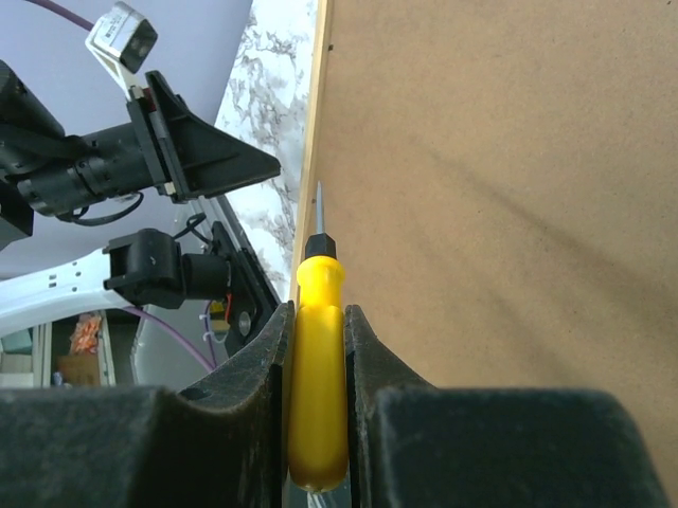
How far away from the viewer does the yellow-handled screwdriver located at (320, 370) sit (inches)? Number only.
4.5
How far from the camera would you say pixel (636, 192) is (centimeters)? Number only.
17.7
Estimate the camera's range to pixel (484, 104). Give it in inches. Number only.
9.3
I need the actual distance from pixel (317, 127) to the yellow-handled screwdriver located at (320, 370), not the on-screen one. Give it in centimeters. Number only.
29.6
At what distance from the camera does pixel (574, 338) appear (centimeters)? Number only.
20.2
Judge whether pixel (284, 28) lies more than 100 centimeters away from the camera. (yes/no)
No.
